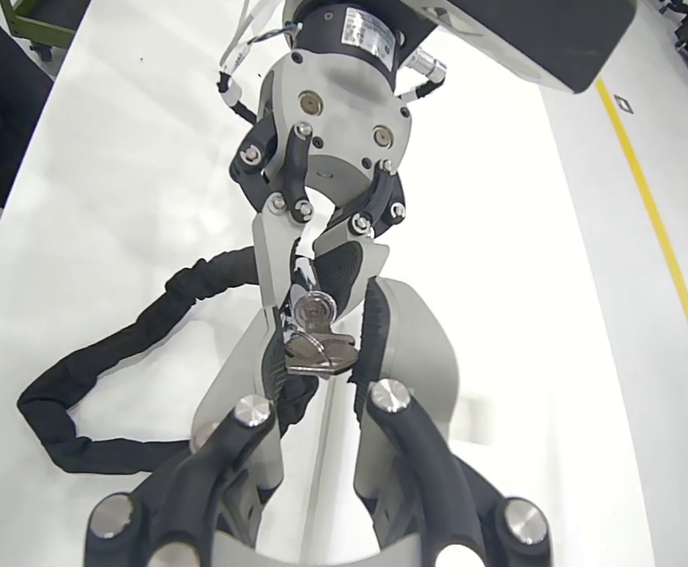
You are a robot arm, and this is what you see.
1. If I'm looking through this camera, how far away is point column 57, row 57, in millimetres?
1008 millimetres
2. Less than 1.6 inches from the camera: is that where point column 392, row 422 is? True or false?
False
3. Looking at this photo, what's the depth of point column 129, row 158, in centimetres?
34.4 centimetres
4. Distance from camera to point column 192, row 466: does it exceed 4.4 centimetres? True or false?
True
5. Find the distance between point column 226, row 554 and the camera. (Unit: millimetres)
58 millimetres
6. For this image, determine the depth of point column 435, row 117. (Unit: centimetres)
49.9 centimetres
